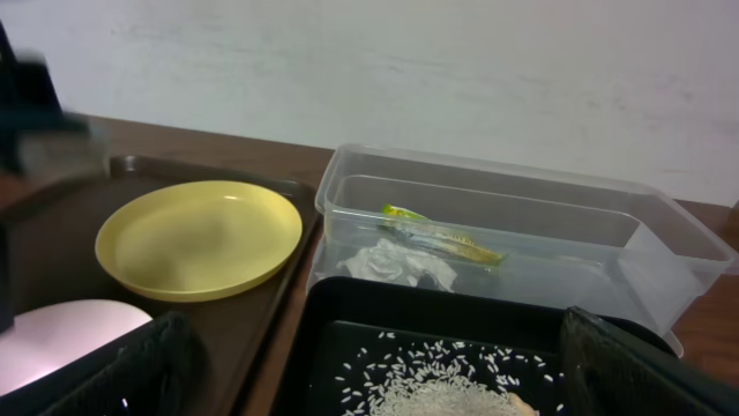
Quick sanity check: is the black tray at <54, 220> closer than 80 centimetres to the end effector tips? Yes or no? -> Yes.
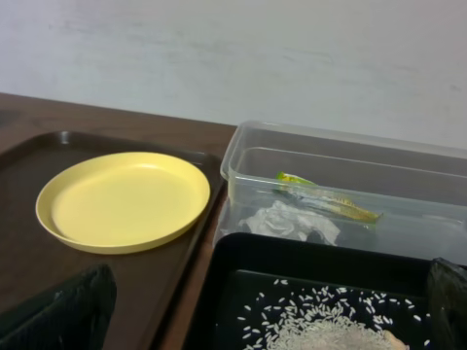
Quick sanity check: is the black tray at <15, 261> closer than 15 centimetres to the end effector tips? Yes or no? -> No.
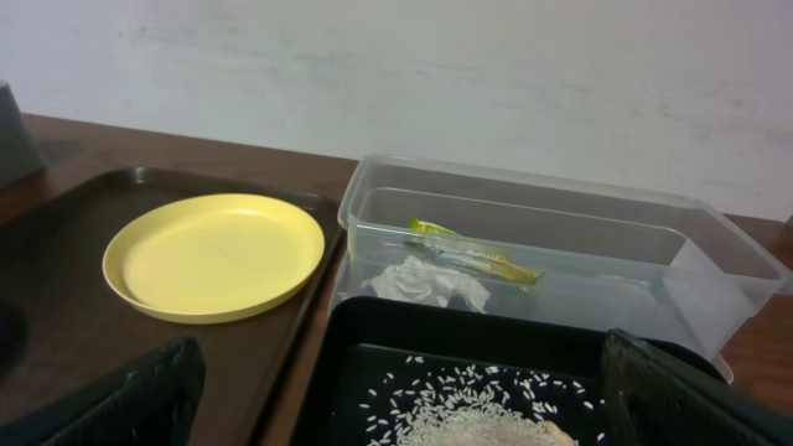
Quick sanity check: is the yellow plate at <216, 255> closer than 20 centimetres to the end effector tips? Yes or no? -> No.
